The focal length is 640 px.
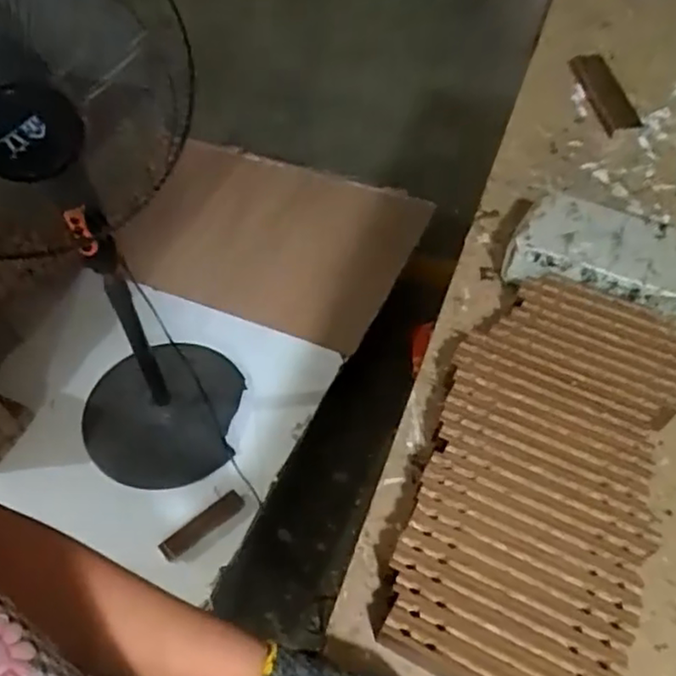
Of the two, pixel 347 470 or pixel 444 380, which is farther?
pixel 347 470

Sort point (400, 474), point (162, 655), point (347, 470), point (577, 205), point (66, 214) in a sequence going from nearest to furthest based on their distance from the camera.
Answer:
1. point (162, 655)
2. point (400, 474)
3. point (577, 205)
4. point (66, 214)
5. point (347, 470)

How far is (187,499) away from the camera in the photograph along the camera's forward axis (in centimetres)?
123.7

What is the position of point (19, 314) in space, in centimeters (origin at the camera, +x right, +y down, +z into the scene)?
(-72.0, -5.3, 141.2)

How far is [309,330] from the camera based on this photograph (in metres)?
1.673

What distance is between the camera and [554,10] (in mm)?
959

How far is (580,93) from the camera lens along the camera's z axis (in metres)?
0.875

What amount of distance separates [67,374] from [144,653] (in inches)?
46.20

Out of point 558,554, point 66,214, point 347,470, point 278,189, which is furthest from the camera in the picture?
point 278,189

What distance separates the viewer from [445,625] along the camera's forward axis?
446 mm

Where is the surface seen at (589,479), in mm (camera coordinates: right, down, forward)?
(199, 114, 521)

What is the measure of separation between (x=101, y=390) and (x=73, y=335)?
156 mm

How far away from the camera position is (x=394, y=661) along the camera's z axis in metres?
0.461

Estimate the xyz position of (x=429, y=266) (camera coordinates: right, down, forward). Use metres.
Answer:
(0.211, -0.165, 1.552)

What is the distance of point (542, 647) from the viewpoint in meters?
0.442

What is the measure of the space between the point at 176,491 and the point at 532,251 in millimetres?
881

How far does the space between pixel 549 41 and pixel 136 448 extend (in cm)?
102.3

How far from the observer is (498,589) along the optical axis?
1.523ft

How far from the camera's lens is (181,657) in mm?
370

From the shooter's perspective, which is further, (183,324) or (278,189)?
(278,189)

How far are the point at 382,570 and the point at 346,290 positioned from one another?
1193 millimetres

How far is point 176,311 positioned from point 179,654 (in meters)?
1.203

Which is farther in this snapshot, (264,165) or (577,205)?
(264,165)
